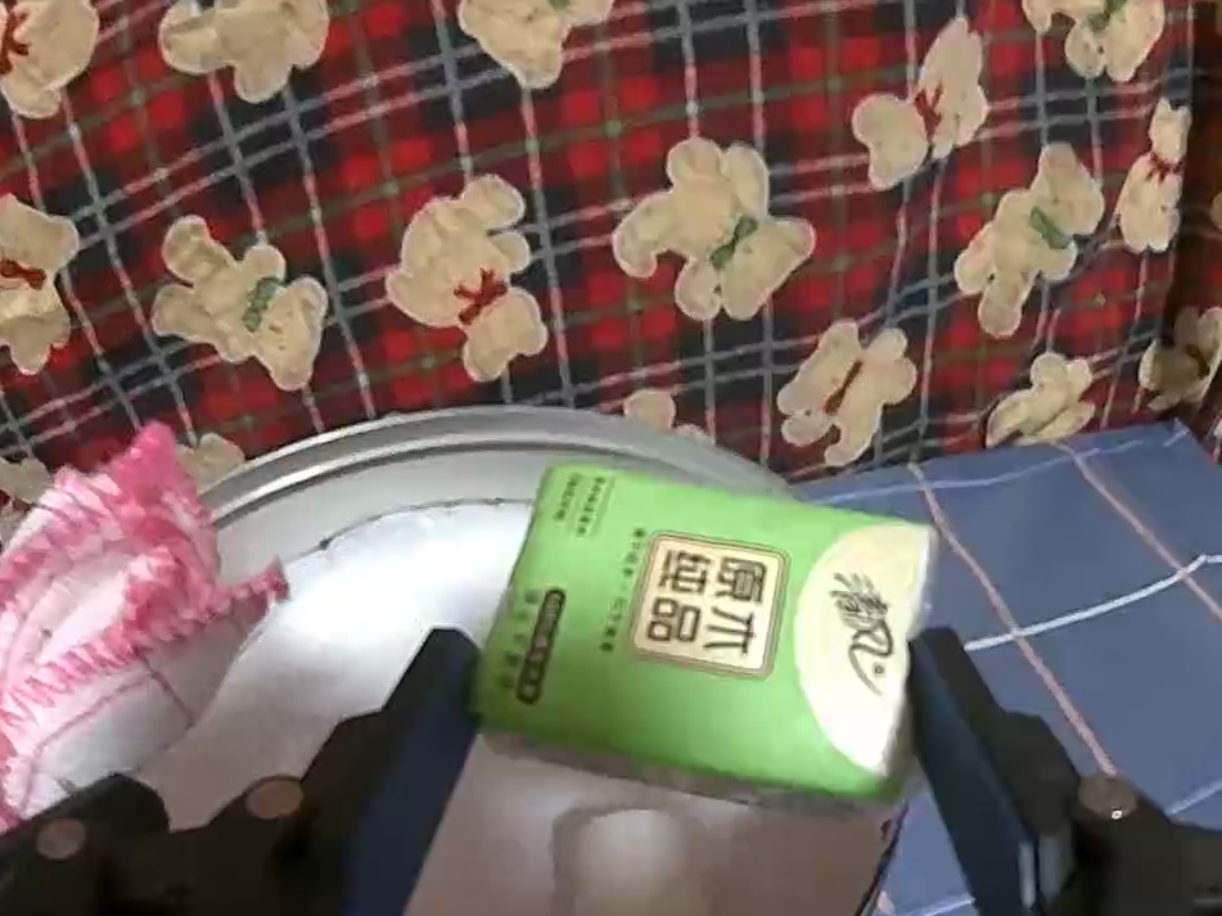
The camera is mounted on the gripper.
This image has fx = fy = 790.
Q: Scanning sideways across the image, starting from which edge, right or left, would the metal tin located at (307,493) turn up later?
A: right
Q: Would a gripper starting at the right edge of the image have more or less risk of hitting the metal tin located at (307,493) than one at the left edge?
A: less
